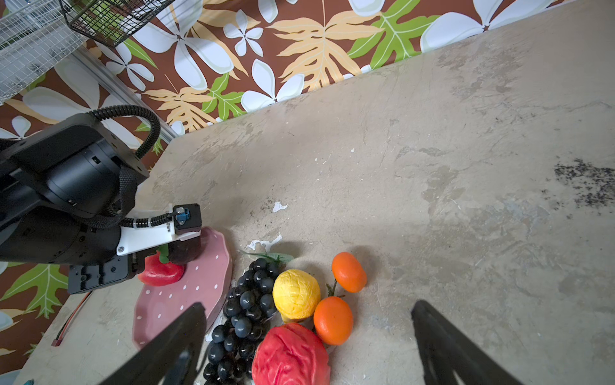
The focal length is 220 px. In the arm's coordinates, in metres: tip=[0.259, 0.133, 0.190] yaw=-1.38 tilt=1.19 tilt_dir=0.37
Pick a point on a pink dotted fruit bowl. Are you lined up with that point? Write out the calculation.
Pink dotted fruit bowl: at (203, 284)
Going straight down, the gripper lands at: (380, 355)
Offset right in the image ≈ -0.262 m
Offset up in the image ≈ 0.095 m
Image right, in the arm's axes = (cos(yaw), sin(yaw)) = (cos(-1.38), sin(-1.38)) = (0.190, -0.982)
Image up, in the arm's axes = (-sin(yaw), cos(yaw)) = (0.982, 0.190)
Move = offset right × image right + offset up × image up = -0.262 × (0.190, -0.982) + 0.095 × (0.982, 0.190) = (0.044, 0.275) m
New position = tip + move = (0.259, 0.133) + (0.044, 0.275) = (0.303, 0.408) m
Length of the move = √(0.044² + 0.275²) = 0.278 m
Lined up (within 0.02 m)? 0.278 ≥ 0.02, so no
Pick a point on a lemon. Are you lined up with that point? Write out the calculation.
Lemon: at (295, 286)
Going straight down, the gripper lands at: (380, 355)
Offset right in the image ≈ -0.073 m
Offset up in the image ≈ 0.058 m
Image right, in the arm's axes = (cos(yaw), sin(yaw)) = (cos(-1.38), sin(-1.38)) = (0.190, -0.982)
Image up, in the arm's axes = (-sin(yaw), cos(yaw)) = (0.982, 0.190)
Move = offset right × image right + offset up × image up = -0.073 × (0.190, -0.982) + 0.058 × (0.982, 0.190) = (0.043, 0.083) m
New position = tip + move = (0.259, 0.133) + (0.043, 0.083) = (0.302, 0.216) m
Length of the move = √(0.043² + 0.083²) = 0.093 m
Lined up (within 0.02 m)? 0.093 ≥ 0.02, so no
